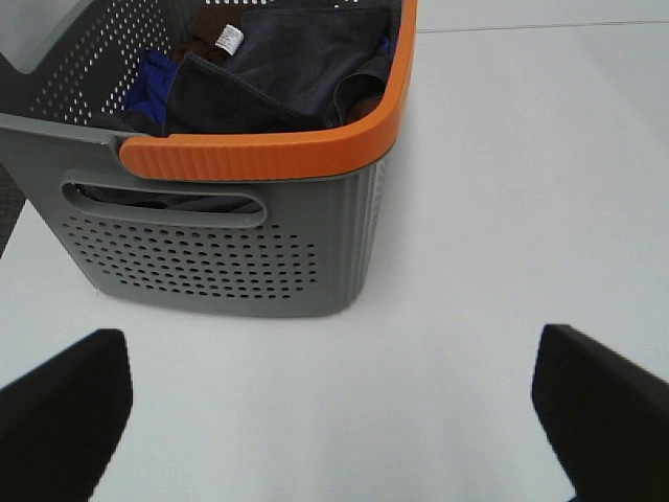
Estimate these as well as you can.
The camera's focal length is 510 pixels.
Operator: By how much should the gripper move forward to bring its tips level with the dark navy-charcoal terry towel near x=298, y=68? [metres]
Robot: 0.44
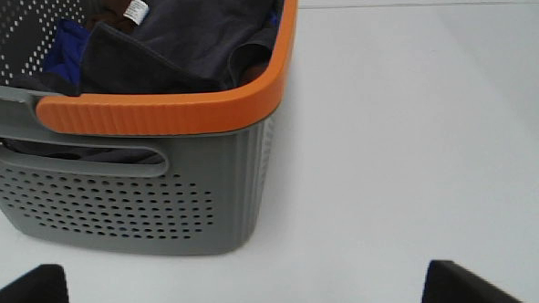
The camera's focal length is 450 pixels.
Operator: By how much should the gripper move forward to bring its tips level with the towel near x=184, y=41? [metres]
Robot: 0.43
